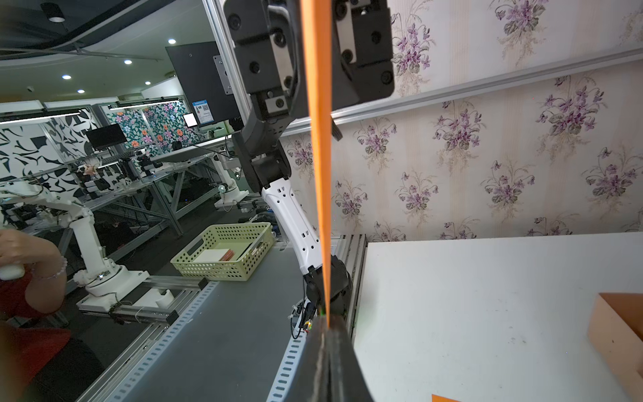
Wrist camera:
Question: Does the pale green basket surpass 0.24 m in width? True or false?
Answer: True.

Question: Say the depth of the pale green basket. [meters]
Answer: 0.903 m.

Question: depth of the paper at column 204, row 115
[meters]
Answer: 0.766 m.

